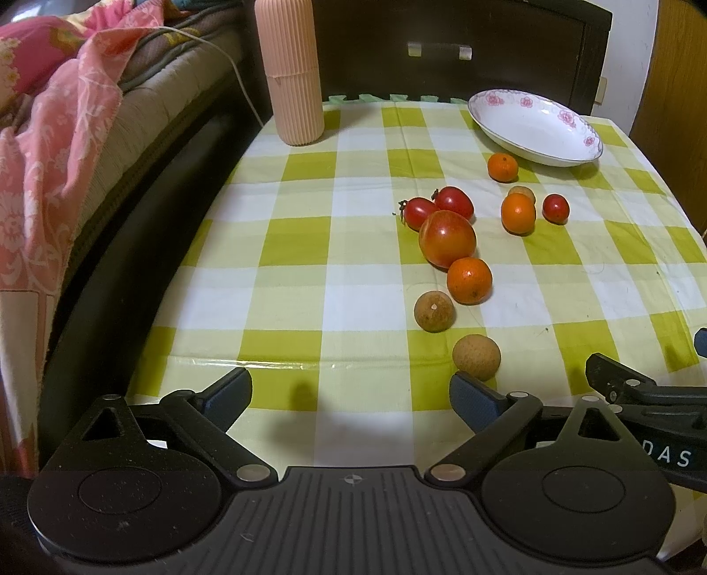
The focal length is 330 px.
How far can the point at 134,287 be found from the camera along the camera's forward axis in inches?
8.93

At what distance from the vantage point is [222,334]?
0.733ft

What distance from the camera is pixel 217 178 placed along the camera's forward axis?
13.35 inches

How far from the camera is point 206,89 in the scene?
1.065ft

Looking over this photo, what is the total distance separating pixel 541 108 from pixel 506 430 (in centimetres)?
49.0

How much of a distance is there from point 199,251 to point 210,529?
0.874 feet

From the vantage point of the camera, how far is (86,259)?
187mm

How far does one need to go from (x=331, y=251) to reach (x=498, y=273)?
5.34 inches

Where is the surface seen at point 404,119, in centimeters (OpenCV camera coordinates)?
(6.9, -23.7, 39.0)

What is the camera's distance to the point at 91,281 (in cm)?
18.6

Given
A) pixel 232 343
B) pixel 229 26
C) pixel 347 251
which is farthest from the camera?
pixel 229 26

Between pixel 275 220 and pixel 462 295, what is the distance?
0.579 ft

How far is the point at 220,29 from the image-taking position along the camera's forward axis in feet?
1.03

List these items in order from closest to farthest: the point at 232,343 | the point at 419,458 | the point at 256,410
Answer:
the point at 419,458
the point at 256,410
the point at 232,343

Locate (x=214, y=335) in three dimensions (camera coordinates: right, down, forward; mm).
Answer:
(-99, 27, 223)

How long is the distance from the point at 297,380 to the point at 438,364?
0.09 m

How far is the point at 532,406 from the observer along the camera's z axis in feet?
0.28

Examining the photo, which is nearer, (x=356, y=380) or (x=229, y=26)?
(x=356, y=380)

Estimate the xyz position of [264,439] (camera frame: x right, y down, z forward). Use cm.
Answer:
(-5.3, 8.5, 18.1)

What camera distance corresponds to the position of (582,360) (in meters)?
0.20

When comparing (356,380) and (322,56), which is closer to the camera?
(356,380)

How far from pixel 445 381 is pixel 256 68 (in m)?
0.50

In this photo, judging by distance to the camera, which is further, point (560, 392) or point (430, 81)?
point (430, 81)
